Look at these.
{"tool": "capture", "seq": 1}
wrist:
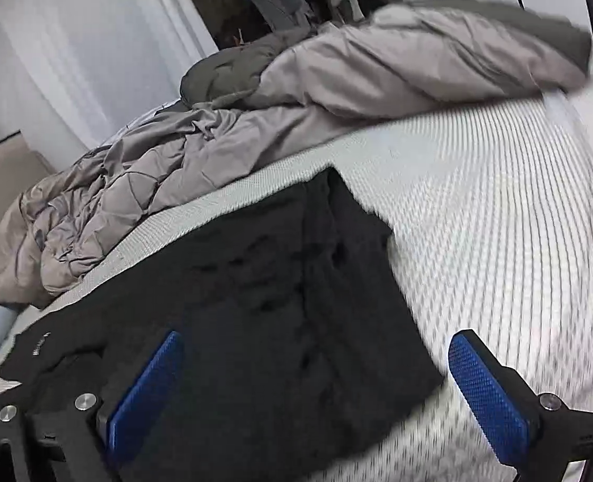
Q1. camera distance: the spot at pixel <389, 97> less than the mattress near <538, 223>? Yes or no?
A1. No.

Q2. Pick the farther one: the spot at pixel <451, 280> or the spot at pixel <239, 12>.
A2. The spot at pixel <239, 12>.

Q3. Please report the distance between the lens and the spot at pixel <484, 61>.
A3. 13.9 in.

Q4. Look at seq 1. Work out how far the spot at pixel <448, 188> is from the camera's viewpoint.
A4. 12.0 in.

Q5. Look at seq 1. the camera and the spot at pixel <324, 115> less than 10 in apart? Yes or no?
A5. No.

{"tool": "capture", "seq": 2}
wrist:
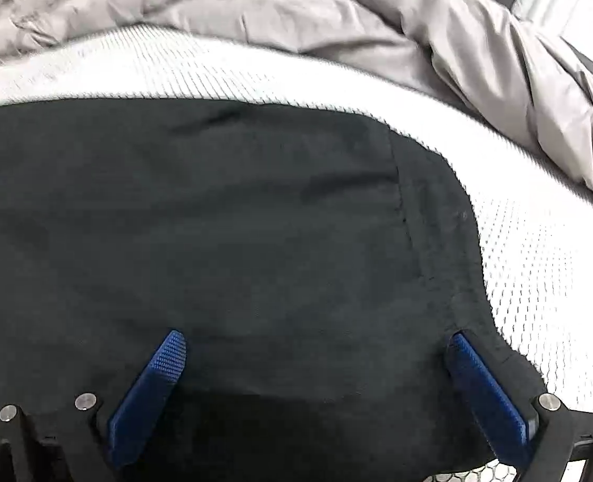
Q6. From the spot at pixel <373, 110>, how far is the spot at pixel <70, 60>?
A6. 18.1 in.

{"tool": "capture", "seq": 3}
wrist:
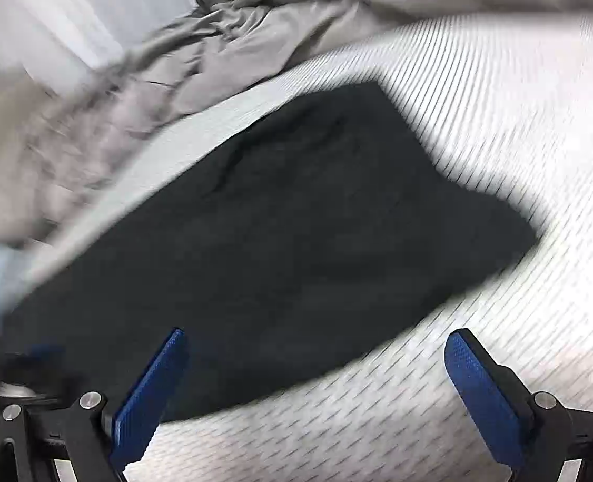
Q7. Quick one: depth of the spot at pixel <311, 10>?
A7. 17.7 in.

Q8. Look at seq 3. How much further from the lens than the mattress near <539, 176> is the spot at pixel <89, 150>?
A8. 20.0 in.

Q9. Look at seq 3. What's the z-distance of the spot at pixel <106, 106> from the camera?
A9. 28.8 in.

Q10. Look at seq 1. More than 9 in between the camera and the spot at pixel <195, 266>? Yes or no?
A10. Yes.

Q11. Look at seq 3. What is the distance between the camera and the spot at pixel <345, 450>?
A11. 5.1 in.

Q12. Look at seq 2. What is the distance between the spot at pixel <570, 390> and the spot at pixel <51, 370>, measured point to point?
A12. 12.7 in.

